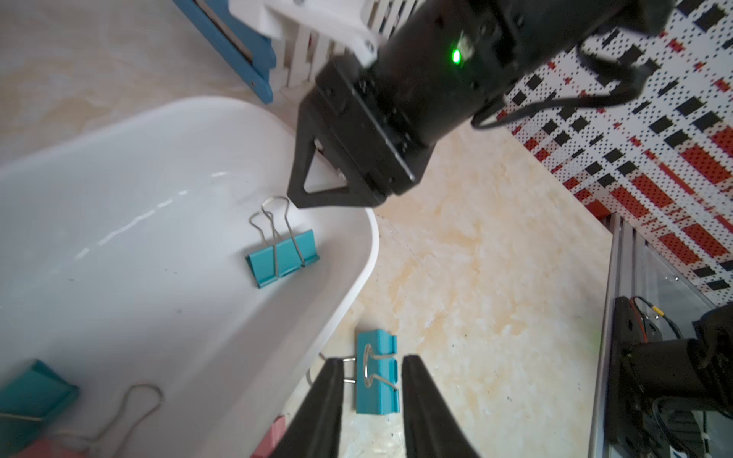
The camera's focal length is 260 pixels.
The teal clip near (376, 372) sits 18.2cm from the camera.
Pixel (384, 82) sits 12.6cm from the camera.
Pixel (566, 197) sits 44.7cm from the camera.
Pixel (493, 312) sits 27.2cm from the camera.
